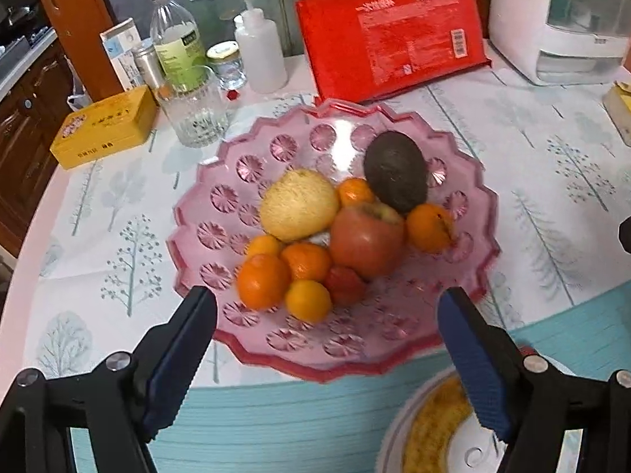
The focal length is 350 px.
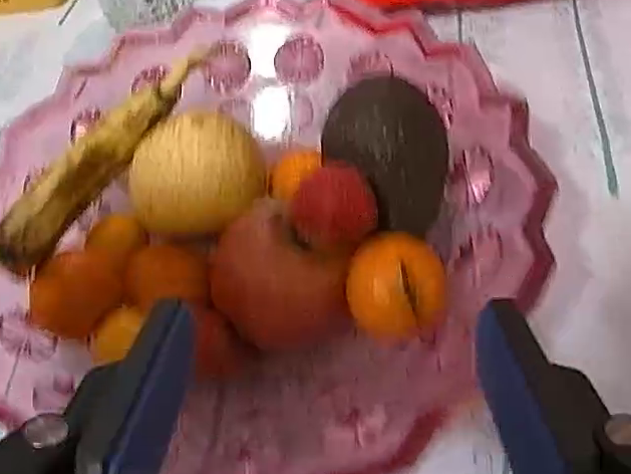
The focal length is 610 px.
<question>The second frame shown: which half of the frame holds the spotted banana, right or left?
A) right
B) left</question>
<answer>B</answer>
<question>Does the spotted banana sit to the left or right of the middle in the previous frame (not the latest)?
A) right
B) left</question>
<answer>A</answer>
